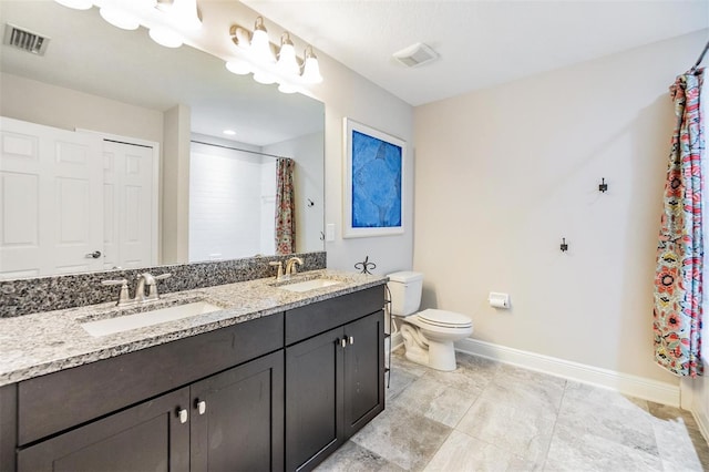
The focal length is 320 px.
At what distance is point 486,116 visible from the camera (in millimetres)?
2736

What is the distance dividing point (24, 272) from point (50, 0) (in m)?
1.02

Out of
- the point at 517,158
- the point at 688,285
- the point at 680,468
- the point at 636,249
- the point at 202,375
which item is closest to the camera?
the point at 202,375

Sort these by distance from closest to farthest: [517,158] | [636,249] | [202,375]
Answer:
[202,375] → [636,249] → [517,158]

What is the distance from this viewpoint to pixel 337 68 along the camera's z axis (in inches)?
91.4

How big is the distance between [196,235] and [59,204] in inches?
21.0

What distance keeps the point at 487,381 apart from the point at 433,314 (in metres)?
0.61

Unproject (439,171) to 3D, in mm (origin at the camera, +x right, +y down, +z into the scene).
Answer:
(809, -618, 3012)

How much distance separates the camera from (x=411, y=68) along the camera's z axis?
2381 millimetres

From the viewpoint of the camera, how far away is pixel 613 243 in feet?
7.29

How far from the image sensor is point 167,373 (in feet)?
3.17

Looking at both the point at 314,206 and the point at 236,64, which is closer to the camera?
the point at 236,64

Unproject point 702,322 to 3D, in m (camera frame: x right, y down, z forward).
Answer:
(2.01, 0.50, 1.82)

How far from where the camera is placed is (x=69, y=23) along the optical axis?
48.4 inches

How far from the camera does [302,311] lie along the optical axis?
1384mm

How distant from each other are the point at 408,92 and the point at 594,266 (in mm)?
2035

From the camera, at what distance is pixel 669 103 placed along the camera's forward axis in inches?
79.6

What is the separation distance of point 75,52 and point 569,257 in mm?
3090

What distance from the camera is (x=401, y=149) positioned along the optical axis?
9.76 ft

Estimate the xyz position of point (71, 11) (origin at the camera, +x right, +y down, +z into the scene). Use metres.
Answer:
(-1.10, -0.88, 1.23)

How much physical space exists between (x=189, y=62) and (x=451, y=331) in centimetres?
236

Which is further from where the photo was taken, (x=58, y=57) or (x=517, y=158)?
(x=517, y=158)

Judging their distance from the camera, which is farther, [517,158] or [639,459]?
[517,158]
